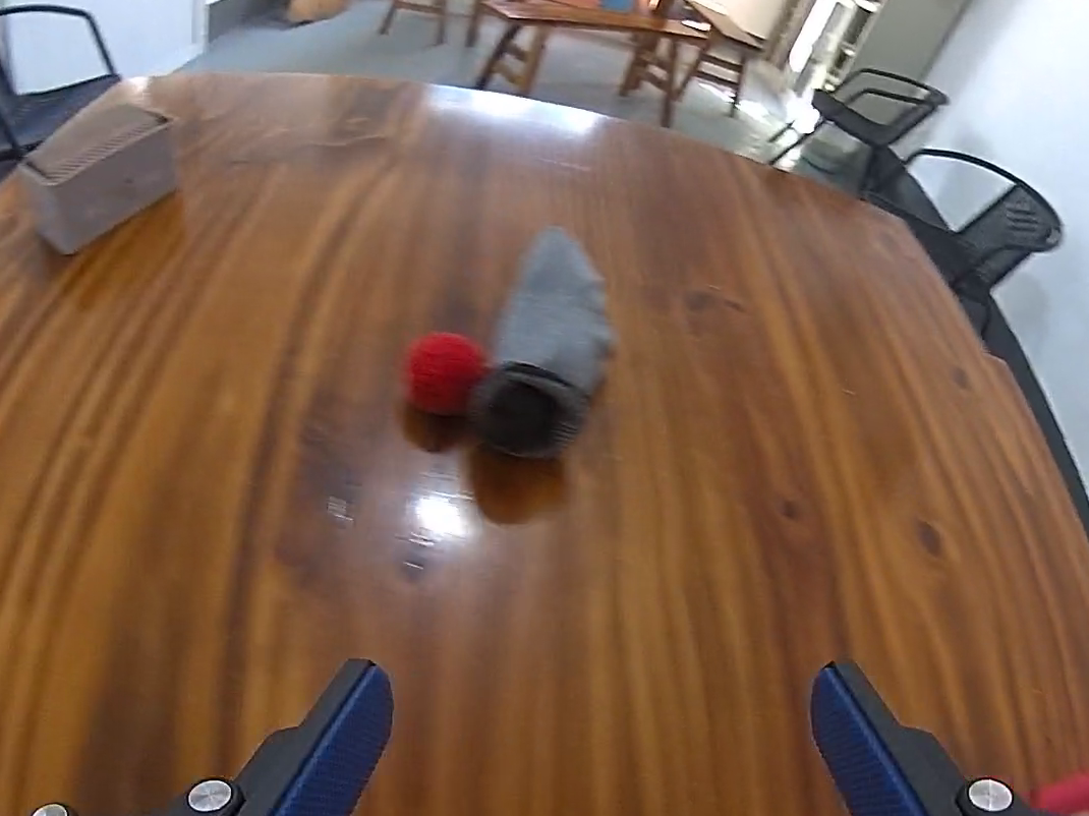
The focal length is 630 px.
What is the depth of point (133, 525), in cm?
21.9
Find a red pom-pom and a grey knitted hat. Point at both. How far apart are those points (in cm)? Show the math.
Red pom-pom: at (444, 372), depth: about 28.0 cm
Grey knitted hat: at (554, 332), depth: about 27.3 cm
Offset across the image: about 5.4 cm
Depth offset = 28.0 - 27.3 = 0.7 cm
Straight-line distance = sqrt(offset across the image^2 + depth offset^2) = sqrt(5.4^2 + 0.7^2) = 5.4 cm
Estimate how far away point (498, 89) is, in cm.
208.1
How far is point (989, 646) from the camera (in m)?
0.332
